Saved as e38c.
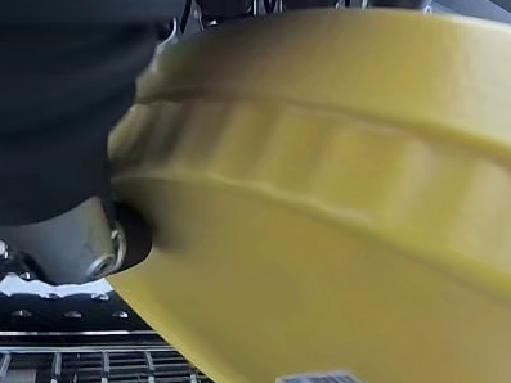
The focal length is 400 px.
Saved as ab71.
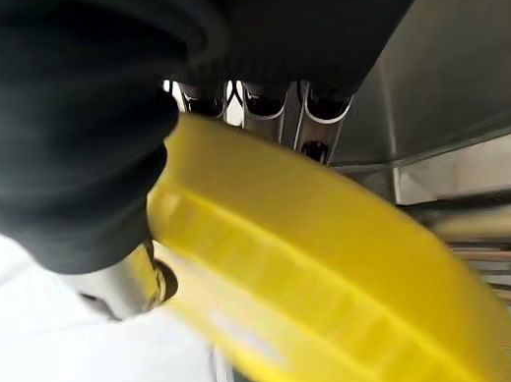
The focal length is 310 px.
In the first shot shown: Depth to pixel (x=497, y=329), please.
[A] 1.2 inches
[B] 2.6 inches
B
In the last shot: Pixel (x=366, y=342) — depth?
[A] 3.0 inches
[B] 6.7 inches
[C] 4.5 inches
A
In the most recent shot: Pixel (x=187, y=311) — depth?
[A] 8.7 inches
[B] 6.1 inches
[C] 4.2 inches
B
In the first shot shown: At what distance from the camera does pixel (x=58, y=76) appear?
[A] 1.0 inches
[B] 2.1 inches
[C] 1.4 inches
B
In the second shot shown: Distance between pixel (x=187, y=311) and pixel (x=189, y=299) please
1.1 inches.
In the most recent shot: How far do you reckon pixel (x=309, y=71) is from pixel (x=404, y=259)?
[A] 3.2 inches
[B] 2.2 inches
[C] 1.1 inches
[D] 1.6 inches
B
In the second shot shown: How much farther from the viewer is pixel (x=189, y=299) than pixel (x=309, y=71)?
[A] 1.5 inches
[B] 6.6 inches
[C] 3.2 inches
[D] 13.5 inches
A
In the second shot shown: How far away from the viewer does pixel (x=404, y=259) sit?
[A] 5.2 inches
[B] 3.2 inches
B
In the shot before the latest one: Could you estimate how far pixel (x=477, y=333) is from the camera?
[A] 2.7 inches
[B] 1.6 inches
A
